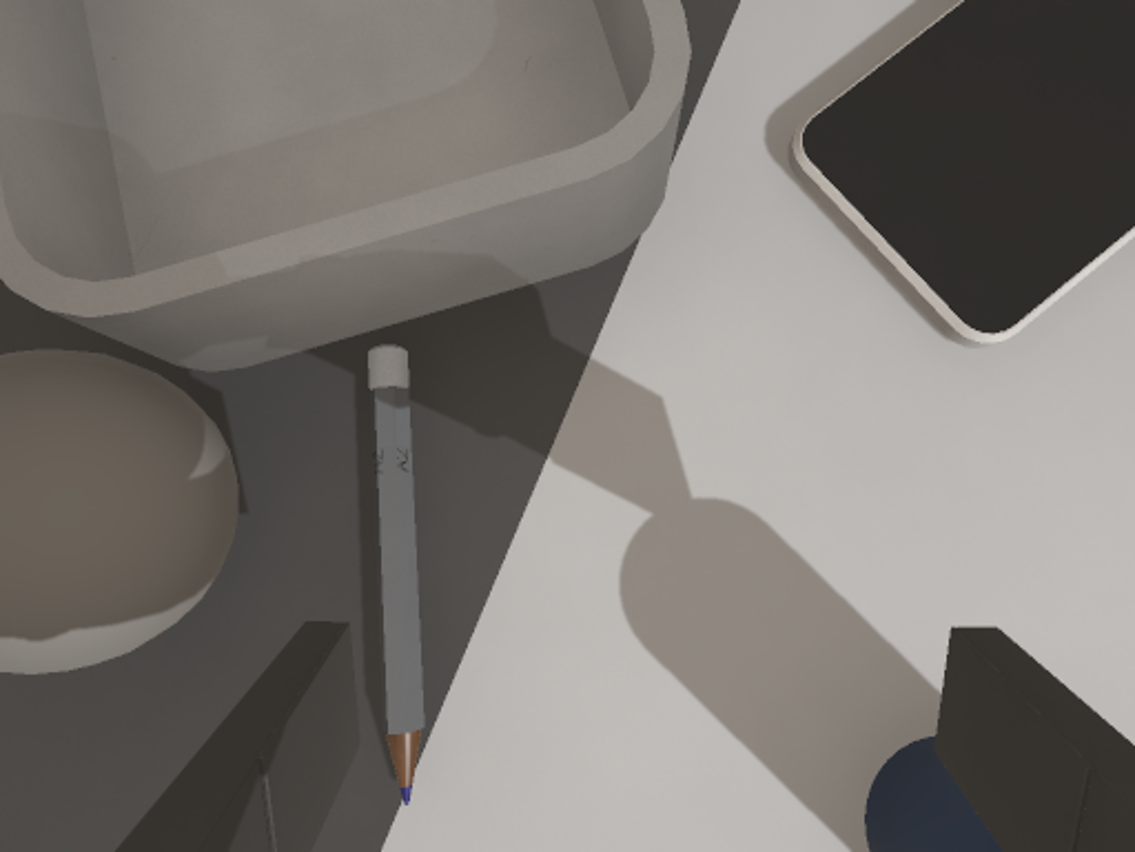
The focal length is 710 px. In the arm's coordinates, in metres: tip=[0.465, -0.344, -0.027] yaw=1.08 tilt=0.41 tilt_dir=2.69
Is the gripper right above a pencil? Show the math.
Pencil: at (395, 560)
Going straight down, the gripper lands at: (631, 645)
Gap right in the picture ≈ -0.056 m
Gap up in the picture ≈ 0.021 m
Picture right, in the arm's axes = (cos(yaw), sin(yaw)) = (cos(1.08), sin(1.08)) = (0.471, 0.882)
Picture up, in the arm's axes = (-sin(yaw), cos(yaw)) = (-0.882, 0.471)
Move = gap right * picture right + gap up * picture up = -0.056 * (0.471, 0.882) + 0.021 * (-0.882, 0.471) = (-0.045, -0.040) m
New position = tip + move = (0.465, -0.344) + (-0.045, -0.040) = (0.420, -0.384) m
Distance to move = sqrt((-0.045)^2 + (-0.040)^2) = 0.060 m
Lined up (within 0.02 m)? 0.060 >= 0.02, so no
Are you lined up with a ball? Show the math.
Ball: at (103, 509)
Going straight down, the gripper lands at: (631, 645)
Gap right in the picture ≈ -0.097 m
Gap up in the picture ≈ 0.030 m
Picture right, in the arm's axes = (cos(yaw), sin(yaw)) = (cos(1.08), sin(1.08)) = (0.471, 0.882)
Picture up, in the arm's axes = (-sin(yaw), cos(yaw)) = (-0.882, 0.471)
Move = gap right * picture right + gap up * picture up = -0.097 * (0.471, 0.882) + 0.030 * (-0.882, 0.471) = (-0.072, -0.071) m
New position = tip + move = (0.465, -0.344) + (-0.072, -0.071) = (0.393, -0.415) m
Distance to move = sqrt((-0.072)^2 + (-0.071)^2) = 0.101 m
Lined up (within 0.02 m)? 0.101 >= 0.02, so no
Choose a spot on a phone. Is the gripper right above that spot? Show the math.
Phone: at (985, 158)
Going straight down, the gripper lands at: (631, 645)
Gap right in the picture ≈ 0.091 m
Gap up in the picture ≈ 0.122 m
Picture right, in the arm's axes = (cos(yaw), sin(yaw)) = (cos(1.08), sin(1.08)) = (0.471, 0.882)
Picture up, in the arm's axes = (-sin(yaw), cos(yaw)) = (-0.882, 0.471)
Move = gap right * picture right + gap up * picture up = 0.091 * (0.471, 0.882) + 0.122 * (-0.882, 0.471) = (-0.065, 0.138) m
New position = tip + move = (0.465, -0.344) + (-0.065, 0.138) = (0.400, -0.206) m
Distance to move = sqrt((-0.065)^2 + 0.138^2) = 0.153 m
Lined up (within 0.02 m)? 0.153 >= 0.02, so no
